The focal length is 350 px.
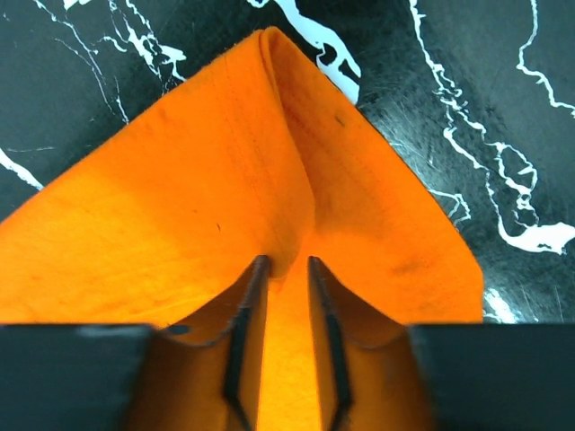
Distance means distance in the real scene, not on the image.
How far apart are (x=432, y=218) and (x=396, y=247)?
0.065 ft

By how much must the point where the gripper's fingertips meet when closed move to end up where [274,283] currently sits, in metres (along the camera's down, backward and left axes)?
(0.012, -0.025, 0.007)

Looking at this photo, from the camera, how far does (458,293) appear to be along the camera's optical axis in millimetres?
163

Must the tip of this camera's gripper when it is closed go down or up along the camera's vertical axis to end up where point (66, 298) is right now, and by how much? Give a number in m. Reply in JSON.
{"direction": "down", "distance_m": 0.024}

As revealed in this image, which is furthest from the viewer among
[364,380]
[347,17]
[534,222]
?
[534,222]

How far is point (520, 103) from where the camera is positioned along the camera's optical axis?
5.25 inches

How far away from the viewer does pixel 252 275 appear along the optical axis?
0.120 meters

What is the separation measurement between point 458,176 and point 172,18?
13.0cm

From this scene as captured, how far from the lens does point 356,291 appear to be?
17.2 centimetres

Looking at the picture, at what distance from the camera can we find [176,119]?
0.465 ft

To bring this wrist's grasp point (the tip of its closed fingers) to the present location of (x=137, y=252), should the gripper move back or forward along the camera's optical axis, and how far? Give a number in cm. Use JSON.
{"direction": "forward", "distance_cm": 2.6}

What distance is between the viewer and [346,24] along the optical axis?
0.420 feet

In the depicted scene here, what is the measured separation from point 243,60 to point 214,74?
13 millimetres

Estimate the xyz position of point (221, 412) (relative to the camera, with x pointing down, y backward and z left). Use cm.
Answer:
(3.6, -6.6, 1.3)

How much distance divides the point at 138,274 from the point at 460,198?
0.159m

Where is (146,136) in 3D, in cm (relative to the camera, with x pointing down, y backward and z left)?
(-3.4, -14.6, 6.0)

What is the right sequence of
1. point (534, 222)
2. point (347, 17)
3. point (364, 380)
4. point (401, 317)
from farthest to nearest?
point (401, 317) → point (534, 222) → point (347, 17) → point (364, 380)

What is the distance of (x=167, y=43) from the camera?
0.448 feet

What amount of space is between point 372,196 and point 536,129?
6.8 centimetres

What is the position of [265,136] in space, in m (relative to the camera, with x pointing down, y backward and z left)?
(-0.033, -0.141, 0.010)

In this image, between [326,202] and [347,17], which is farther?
[326,202]

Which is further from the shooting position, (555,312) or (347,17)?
(555,312)

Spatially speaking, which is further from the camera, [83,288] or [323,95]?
[83,288]

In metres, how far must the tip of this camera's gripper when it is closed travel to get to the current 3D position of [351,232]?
0.033

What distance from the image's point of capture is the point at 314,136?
142 millimetres

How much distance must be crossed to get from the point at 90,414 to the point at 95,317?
0.195 metres

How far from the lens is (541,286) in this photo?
0.165m
